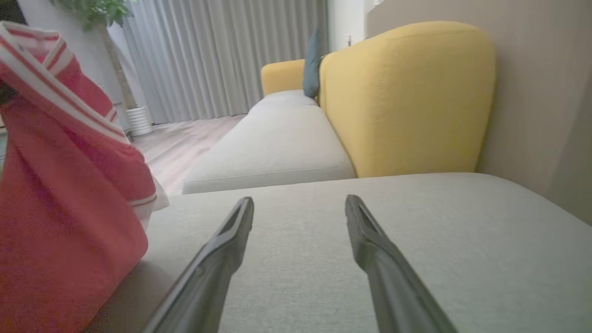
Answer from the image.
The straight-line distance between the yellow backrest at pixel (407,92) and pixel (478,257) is 0.396 m.
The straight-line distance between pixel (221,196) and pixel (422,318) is 0.487 m.
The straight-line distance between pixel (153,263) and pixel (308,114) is 1.154 m.
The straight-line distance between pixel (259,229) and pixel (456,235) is 0.288 m.
